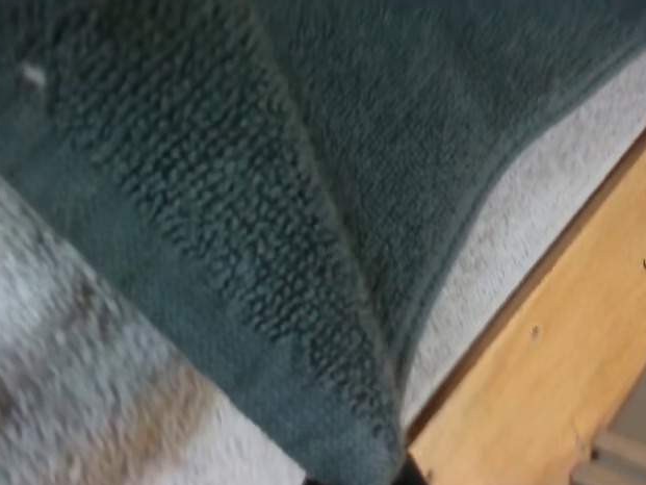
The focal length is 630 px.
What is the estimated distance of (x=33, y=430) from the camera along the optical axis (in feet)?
0.464

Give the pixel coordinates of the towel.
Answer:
(302,199)

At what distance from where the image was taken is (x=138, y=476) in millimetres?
163

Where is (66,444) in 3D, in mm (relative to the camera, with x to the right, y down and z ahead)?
(-56, 44, 139)

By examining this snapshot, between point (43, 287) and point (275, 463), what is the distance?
111 millimetres

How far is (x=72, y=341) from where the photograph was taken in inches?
4.23

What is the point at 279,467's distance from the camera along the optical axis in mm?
193

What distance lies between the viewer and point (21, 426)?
141 mm

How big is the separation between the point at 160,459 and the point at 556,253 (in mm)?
133

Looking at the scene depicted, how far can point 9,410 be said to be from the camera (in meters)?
0.139

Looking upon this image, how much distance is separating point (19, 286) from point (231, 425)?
8.8cm

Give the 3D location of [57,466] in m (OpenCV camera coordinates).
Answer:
(-0.061, 0.051, 0.147)

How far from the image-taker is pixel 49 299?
0.104 meters

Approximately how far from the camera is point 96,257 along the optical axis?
106mm
